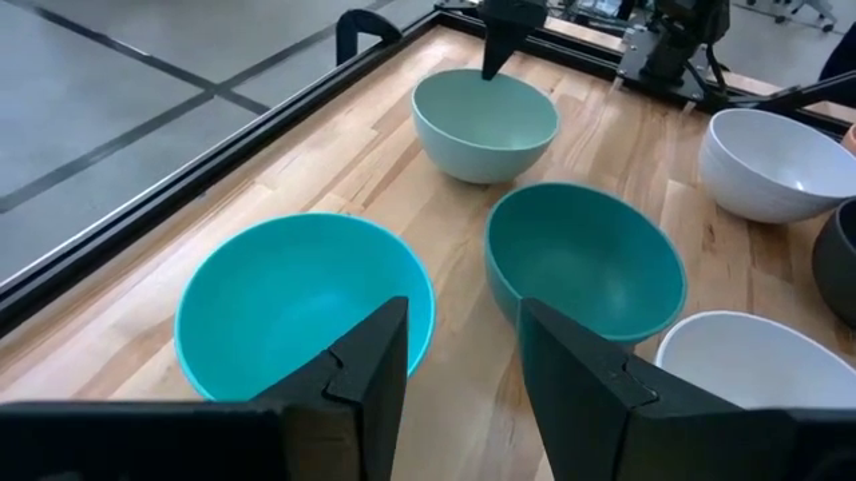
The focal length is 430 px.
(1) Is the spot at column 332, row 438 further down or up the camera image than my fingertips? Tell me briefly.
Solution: The spot at column 332, row 438 is further down in the camera image.
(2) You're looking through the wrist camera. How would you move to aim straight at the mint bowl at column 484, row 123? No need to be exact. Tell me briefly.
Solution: 5 cm to the right and 2 cm up.
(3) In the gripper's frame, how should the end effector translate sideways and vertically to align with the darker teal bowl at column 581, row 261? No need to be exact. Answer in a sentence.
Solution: Go 12 cm to the right and 9 cm down.
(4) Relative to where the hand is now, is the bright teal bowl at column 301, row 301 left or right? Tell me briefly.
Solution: Left, as far as I can tell.
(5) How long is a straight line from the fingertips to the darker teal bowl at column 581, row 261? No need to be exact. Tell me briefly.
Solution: 30 cm in a straight line.
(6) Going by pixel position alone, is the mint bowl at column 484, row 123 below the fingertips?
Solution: No.
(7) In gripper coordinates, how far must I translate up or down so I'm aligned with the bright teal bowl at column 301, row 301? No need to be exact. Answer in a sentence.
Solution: You'd move 9 cm down.
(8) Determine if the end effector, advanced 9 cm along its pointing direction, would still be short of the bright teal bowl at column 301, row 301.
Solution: Yes.
